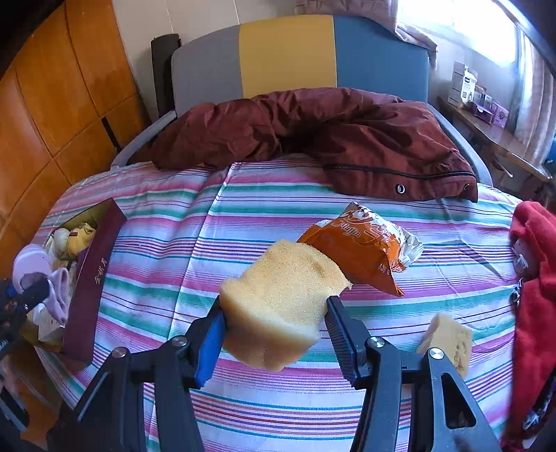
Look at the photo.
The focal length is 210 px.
camera-to-spot at (271, 378) distance (centimeters): 16
the spot at (225, 83) camera range (centimeters): 66
depth gap the spot at (165, 202) vs the spot at (345, 355) (centimeters): 25
measured distance the spot at (271, 378) to the spot at (355, 71) (centimeters): 91
